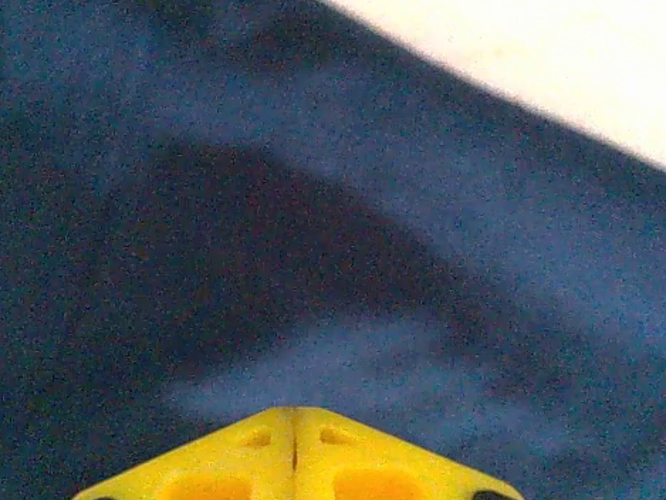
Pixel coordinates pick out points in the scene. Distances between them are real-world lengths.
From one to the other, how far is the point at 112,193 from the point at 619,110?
108 mm

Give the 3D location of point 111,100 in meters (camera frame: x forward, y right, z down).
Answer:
(0.102, -0.042, -0.029)

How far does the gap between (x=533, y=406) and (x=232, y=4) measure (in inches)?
4.30

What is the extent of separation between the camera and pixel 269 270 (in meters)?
0.117

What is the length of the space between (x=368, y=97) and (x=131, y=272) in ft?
0.196

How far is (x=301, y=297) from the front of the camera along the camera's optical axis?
0.119 m

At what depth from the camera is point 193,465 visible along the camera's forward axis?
7.1 cm

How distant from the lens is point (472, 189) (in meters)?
0.119

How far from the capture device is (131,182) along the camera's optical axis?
10.7cm

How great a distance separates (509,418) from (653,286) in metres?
0.044

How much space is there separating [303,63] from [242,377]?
0.217 feet

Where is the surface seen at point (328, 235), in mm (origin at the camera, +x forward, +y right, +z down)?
(117, -1, -3)

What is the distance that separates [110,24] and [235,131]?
0.030 meters

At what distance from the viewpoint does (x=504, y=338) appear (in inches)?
4.98

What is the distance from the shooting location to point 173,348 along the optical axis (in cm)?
11.6

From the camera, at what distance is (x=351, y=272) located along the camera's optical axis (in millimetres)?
120

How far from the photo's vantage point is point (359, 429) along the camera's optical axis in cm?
8.3

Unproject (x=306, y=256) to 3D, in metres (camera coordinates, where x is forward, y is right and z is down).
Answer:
(0.118, -0.006, 0.001)
